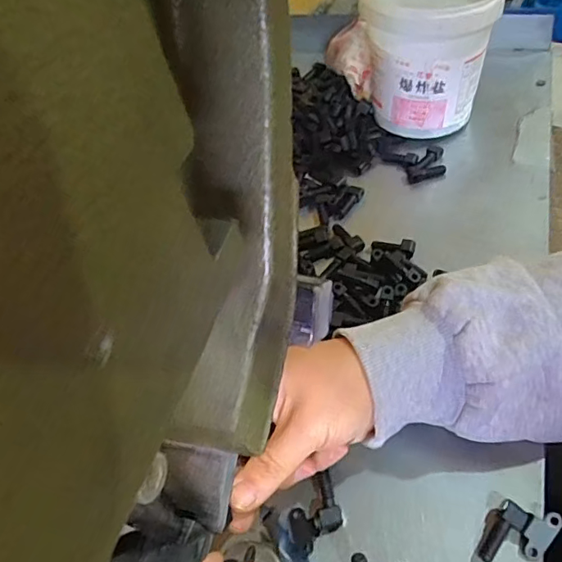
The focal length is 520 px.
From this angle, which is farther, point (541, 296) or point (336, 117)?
point (336, 117)

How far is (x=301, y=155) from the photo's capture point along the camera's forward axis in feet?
1.674

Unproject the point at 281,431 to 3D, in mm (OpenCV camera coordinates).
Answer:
(1, 77, 265)

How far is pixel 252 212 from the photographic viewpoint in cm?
14.8

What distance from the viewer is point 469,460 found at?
31.1 centimetres

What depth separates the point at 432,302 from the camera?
0.291m

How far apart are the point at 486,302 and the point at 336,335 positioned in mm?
89

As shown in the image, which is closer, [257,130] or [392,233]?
[257,130]

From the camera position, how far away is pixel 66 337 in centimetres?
8.0

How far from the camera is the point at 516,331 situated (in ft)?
0.904

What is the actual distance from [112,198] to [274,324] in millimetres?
85

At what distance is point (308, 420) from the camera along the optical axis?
0.867ft

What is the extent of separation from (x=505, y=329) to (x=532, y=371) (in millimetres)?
28

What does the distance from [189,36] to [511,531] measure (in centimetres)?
29.6

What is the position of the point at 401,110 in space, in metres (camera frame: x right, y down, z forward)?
(0.117, -0.163, 0.486)

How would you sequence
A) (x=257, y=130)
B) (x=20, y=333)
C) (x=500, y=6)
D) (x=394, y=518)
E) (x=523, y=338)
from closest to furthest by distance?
(x=20, y=333) < (x=257, y=130) < (x=523, y=338) < (x=394, y=518) < (x=500, y=6)

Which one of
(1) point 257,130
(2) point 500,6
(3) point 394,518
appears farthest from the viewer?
(2) point 500,6

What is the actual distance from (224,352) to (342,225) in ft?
0.995

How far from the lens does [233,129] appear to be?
0.144 m

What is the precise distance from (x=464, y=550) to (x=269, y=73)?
0.279m

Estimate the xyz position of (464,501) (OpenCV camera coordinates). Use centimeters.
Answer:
(11.1, 13.3, 30.0)

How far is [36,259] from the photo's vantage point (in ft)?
0.236

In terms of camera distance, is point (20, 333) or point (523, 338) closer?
point (20, 333)
